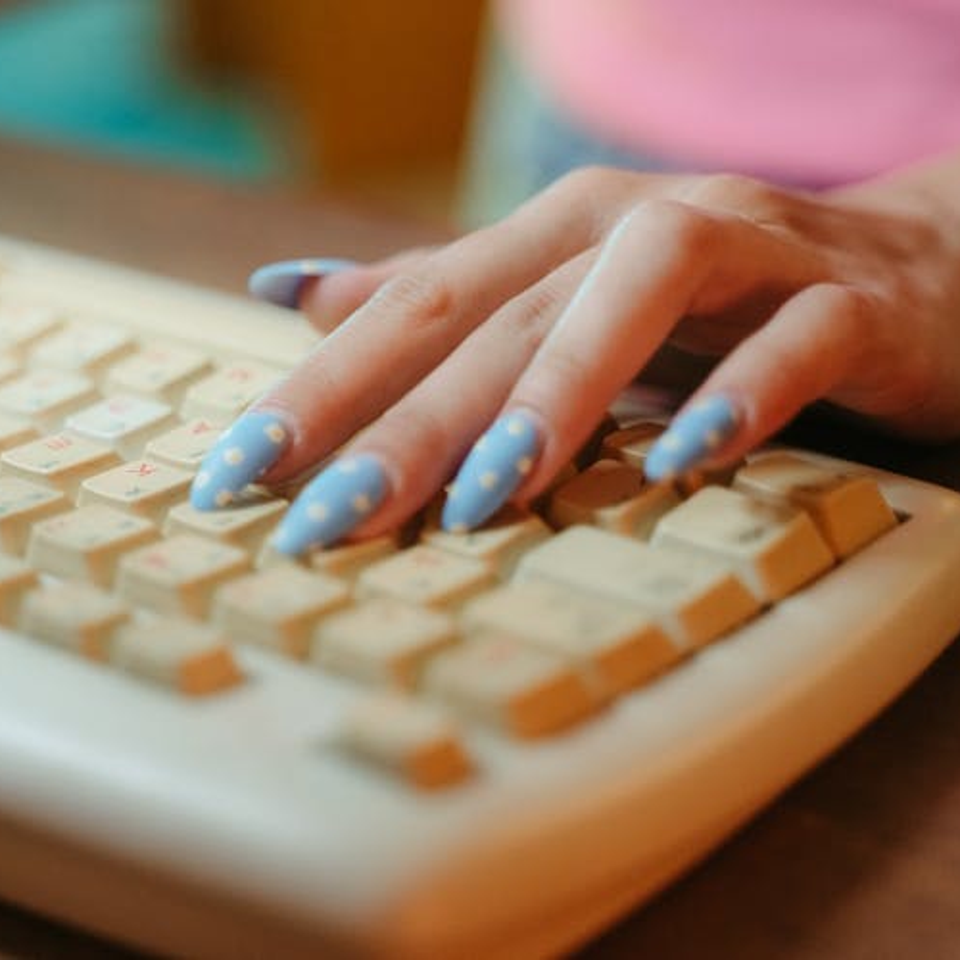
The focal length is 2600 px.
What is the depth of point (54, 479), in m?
0.432
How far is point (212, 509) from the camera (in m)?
0.421
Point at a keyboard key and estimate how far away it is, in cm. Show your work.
Location: (646, 580)
Edge pixels: (528, 552), (753, 613)
Size in the image = √((753 − 528)² + (613 − 552)²) = 233 px
Physical size ≈ 3.5 cm
Distance from the camera = focal length × physical size / size in the image = 2600 × 3.5 / 233 = 39.1 cm
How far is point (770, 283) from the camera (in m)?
0.462
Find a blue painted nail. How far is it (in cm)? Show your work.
Location: (490, 473)
Edge pixels: (448, 530), (528, 419)
Size in the image = √((528 − 448)² + (530 − 419)²) = 137 px
Physical size ≈ 2.2 cm
Distance from the camera = focal length × physical size / size in the image = 2600 × 2.2 / 137 = 41.8 cm
